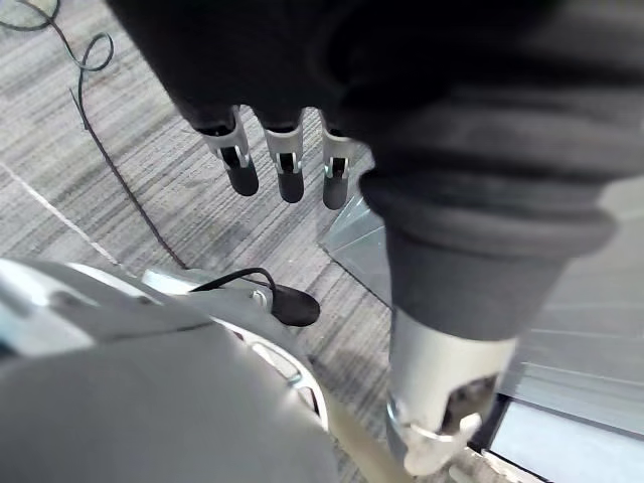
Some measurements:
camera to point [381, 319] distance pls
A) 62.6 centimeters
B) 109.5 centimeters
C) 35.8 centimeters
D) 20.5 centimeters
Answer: A)
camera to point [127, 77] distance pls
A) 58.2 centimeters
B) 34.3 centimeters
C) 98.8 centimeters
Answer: A)
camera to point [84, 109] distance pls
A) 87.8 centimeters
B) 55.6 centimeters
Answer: B)
